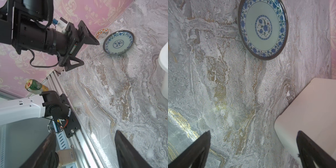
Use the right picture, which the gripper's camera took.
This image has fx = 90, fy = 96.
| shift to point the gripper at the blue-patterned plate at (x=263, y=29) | Right: 29 mm and up: 94 mm |
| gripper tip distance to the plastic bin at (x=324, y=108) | 274 mm |
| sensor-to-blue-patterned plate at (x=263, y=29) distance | 245 mm |
